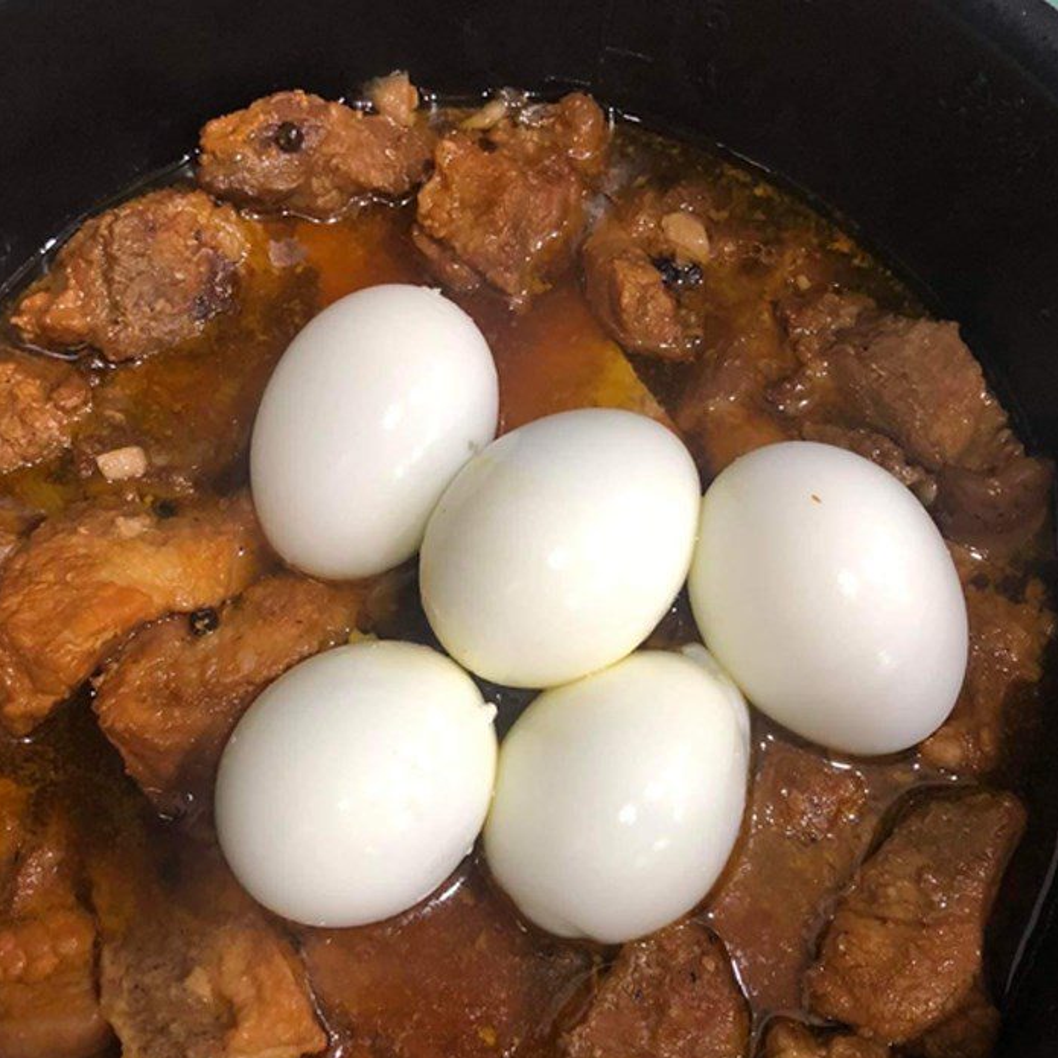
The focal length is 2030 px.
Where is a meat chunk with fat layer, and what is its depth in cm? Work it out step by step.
Location: (917, 920)
Edges: (853, 1026), (990, 792)
Span in pixels = √((990 − 853)² + (1026 − 792)²) = 271 px
True span ≈ 4.6 cm
Depth = focal length × true span / span in pixels = 2030 × 4.6 / 271 = 34.5 cm
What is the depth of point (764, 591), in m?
0.332
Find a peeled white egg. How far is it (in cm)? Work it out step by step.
Location: (830, 597)
Edges: (742, 457), (918, 740)
Span in pixels = √((918 − 742)² + (740 − 457)²) = 333 px
True span ≈ 5.5 cm
Depth = focal length × true span / span in pixels = 2030 × 5.5 / 333 = 33.5 cm
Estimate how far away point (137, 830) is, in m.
0.357
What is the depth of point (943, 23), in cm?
34.5
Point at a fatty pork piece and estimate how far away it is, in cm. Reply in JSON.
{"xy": [105, 591], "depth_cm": 35.6}
